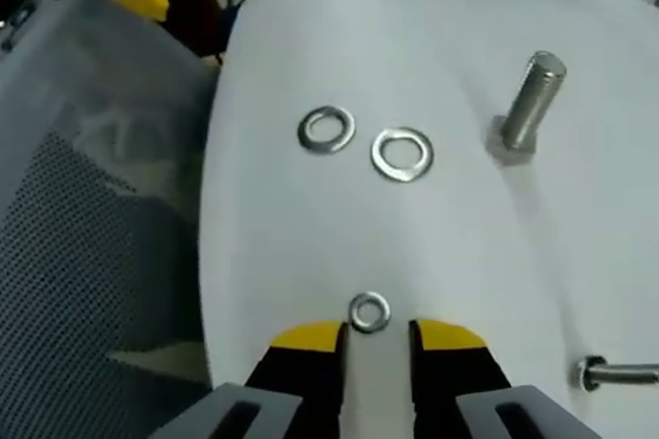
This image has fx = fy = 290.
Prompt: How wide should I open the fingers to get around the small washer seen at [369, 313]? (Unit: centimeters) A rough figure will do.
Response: 2 cm

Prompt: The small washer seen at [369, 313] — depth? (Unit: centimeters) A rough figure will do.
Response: 13 cm

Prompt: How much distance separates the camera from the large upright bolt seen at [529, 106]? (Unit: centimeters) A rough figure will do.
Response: 12 cm

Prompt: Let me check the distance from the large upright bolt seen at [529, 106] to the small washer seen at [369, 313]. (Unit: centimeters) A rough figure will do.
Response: 13 cm

